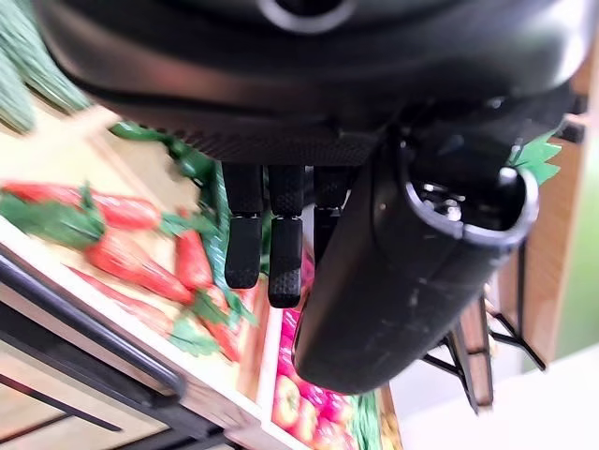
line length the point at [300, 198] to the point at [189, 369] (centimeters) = 25
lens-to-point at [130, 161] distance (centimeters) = 39
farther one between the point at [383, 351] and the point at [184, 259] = point at [184, 259]
